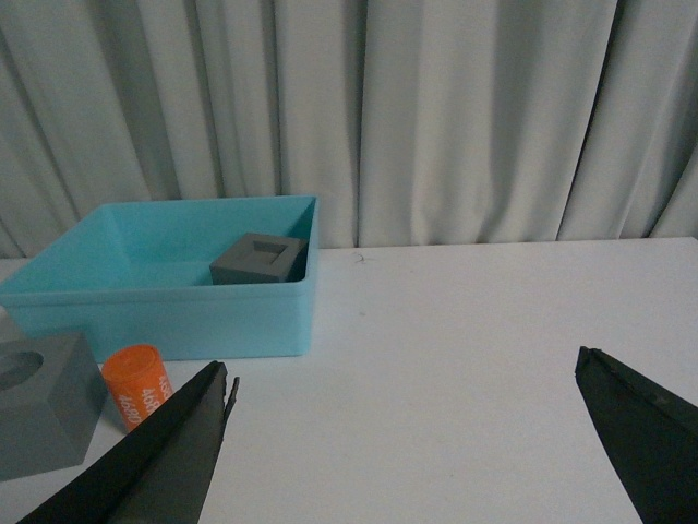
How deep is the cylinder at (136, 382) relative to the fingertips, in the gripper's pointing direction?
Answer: 18.2 centimeters
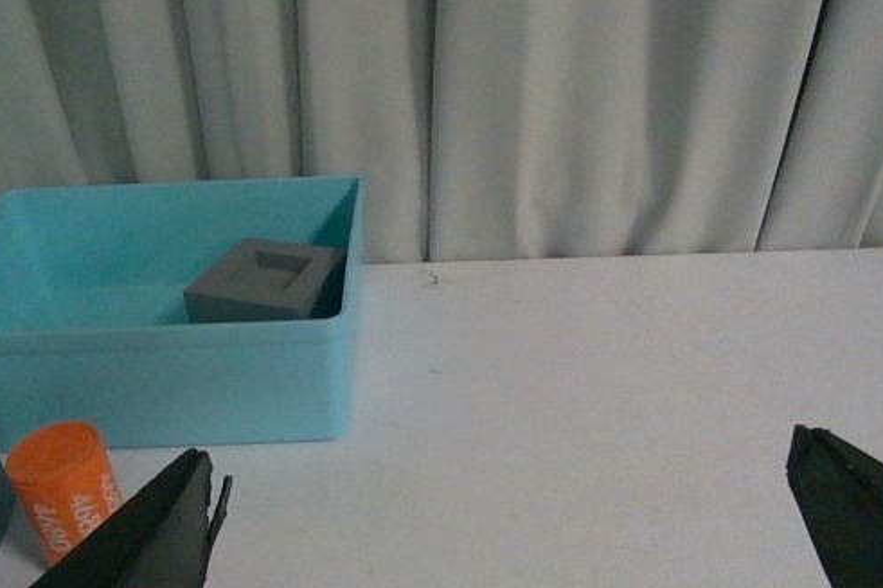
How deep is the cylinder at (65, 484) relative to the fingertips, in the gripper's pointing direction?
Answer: 18.3 centimeters
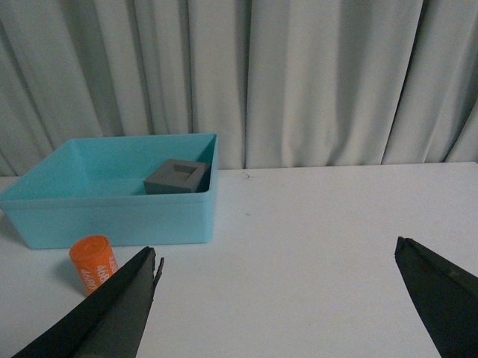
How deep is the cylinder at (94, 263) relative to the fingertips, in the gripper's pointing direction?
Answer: 18.1 centimeters
